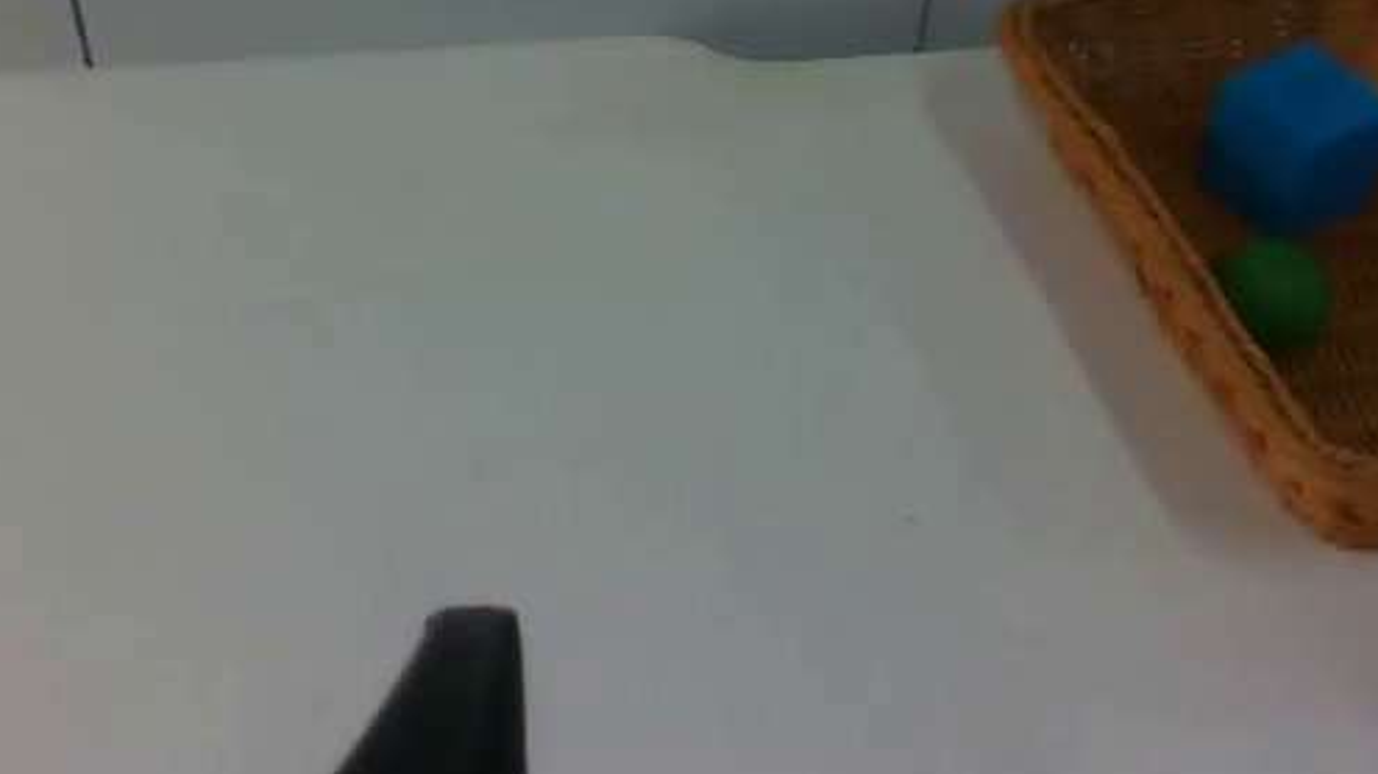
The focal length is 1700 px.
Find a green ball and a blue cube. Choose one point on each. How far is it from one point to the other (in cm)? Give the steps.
Green ball: pixel (1270, 293), depth ≈ 62.2 cm
Blue cube: pixel (1295, 135), depth ≈ 65.9 cm
Offset in the image plane ≈ 6.5 cm
Depth offset = 65.9 − 62.2 = 3.7 cm
Straight-line distance = √(offset in the image plane² + depth offset²) = √(6.5² + 3.7²) = 7.5 cm
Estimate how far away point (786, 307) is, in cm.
67.7
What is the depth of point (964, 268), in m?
0.697
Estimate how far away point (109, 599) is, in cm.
56.0
